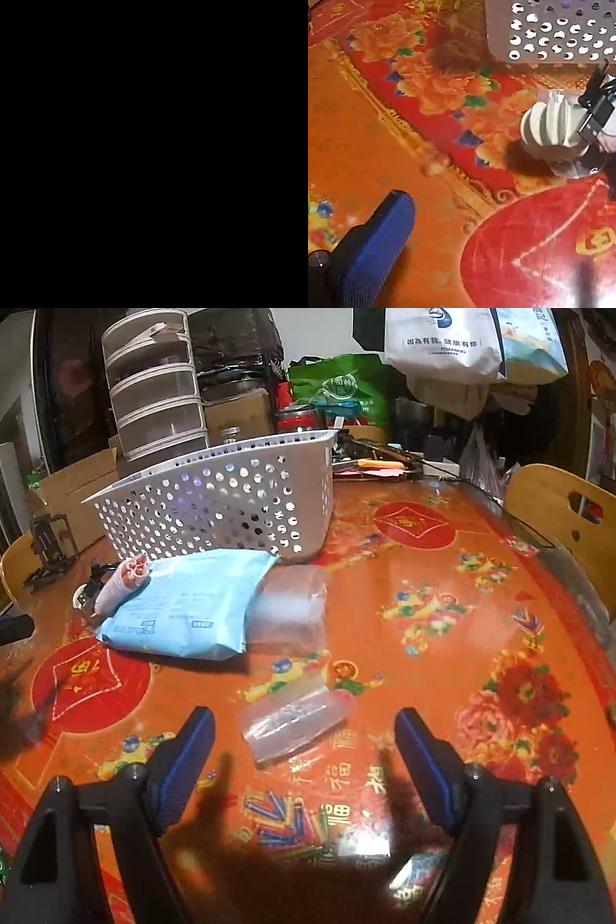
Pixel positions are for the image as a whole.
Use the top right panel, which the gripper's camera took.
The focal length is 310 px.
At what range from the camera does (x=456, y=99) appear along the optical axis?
0.246 m

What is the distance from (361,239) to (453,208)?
10.3cm

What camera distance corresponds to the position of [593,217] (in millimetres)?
174

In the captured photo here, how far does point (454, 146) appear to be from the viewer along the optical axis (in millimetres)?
218

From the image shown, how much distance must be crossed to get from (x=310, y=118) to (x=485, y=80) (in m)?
0.160

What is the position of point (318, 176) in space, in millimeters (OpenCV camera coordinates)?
(-108, 20, 211)

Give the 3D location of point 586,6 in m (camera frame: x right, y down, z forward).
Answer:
(0.087, -0.106, 0.189)

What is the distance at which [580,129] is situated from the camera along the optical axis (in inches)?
6.29

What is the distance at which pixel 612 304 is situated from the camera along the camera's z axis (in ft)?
0.463

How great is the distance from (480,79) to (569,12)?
9.5 centimetres

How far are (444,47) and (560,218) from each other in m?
0.197

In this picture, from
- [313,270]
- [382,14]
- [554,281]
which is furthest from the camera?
[382,14]

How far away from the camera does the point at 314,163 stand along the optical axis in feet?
0.716

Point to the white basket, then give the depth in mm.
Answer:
(611,15), 191 mm

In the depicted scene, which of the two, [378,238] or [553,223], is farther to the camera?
[553,223]

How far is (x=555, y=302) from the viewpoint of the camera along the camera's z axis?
149 mm

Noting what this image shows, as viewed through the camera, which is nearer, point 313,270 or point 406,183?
point 313,270

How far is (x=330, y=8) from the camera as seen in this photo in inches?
14.73
